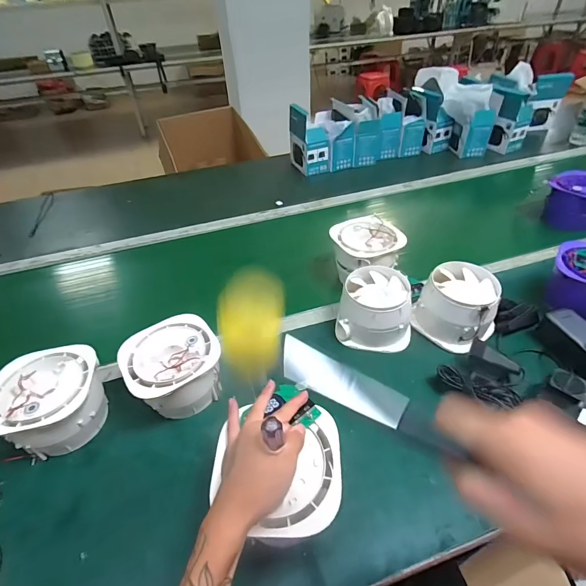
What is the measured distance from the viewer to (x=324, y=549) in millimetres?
415

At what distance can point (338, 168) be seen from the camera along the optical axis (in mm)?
1171

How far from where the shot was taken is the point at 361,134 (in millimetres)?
1125

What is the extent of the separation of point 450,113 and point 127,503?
1.315 metres

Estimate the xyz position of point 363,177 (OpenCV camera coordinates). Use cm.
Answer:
(24.5, -40.1, 122.4)

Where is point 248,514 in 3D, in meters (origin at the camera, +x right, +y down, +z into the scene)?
(-0.040, 0.197, 0.313)

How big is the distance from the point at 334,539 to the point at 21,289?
1169 millimetres

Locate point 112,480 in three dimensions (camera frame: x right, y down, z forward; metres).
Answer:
(-0.247, 0.256, 0.483)

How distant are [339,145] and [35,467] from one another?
107.9cm

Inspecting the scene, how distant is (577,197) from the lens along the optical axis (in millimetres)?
835

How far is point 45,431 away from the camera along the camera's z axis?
18.39 inches

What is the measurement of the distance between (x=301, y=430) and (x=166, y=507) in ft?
0.774

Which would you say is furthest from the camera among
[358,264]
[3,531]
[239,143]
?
[239,143]

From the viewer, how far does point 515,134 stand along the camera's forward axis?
3.860ft

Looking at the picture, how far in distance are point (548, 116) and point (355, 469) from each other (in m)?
1.500

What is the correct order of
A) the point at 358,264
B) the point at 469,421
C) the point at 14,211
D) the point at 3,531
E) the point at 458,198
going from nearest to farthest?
1. the point at 469,421
2. the point at 3,531
3. the point at 358,264
4. the point at 14,211
5. the point at 458,198

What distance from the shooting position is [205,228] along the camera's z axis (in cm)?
96.8

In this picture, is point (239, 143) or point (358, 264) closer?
point (358, 264)

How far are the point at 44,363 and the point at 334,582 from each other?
498mm

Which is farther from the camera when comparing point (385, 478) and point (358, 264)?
point (358, 264)

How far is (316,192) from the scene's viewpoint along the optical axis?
3.905 feet

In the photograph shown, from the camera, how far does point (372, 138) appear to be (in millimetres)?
1145

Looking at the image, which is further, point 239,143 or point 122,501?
point 239,143
